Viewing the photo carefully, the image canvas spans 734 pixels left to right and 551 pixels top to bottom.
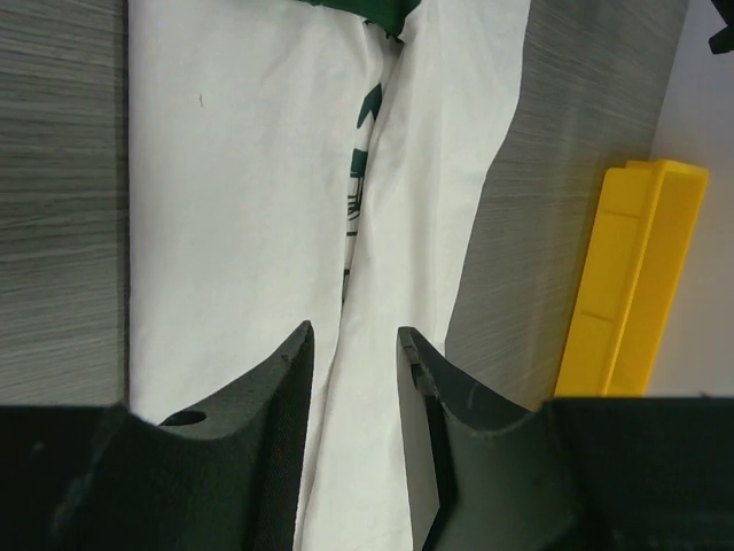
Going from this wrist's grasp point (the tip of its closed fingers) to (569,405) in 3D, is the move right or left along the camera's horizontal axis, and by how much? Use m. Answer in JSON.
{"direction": "right", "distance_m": 0.019}

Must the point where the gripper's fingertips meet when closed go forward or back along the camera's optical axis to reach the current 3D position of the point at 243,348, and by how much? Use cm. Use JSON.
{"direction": "forward", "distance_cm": 8.3}

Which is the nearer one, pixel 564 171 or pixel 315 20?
pixel 315 20

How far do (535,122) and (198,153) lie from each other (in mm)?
298

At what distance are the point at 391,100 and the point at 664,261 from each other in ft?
1.994

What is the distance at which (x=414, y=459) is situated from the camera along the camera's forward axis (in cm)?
9.9

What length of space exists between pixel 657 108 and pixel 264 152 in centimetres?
59.9

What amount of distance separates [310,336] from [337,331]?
0.140 m

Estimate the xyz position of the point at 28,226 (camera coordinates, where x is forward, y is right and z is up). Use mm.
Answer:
(156, -119, 18)

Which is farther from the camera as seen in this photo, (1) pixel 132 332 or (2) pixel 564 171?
(2) pixel 564 171

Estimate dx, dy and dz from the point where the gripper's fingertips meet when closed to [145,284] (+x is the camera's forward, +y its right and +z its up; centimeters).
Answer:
(4.0, -9.1, 1.6)

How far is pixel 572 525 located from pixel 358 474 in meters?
0.320

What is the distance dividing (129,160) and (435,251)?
20.4cm

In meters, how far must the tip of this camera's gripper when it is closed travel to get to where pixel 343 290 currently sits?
0.126

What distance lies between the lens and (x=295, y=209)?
231 mm

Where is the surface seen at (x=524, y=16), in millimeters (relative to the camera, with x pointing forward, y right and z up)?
(307, 108, 180)

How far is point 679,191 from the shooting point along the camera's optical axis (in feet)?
2.117

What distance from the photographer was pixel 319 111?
0.745 ft

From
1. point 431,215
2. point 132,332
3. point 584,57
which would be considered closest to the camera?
point 132,332

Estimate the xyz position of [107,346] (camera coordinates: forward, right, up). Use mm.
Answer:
(185, -108, -28)

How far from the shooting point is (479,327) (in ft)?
1.331

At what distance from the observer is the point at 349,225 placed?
25.7 cm

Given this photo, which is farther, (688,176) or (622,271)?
(688,176)

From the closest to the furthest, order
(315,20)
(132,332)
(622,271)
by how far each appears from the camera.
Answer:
(132,332) → (315,20) → (622,271)

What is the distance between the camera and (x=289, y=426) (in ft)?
0.298

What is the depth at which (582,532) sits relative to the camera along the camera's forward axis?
3.3 cm

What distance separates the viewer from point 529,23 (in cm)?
33.8
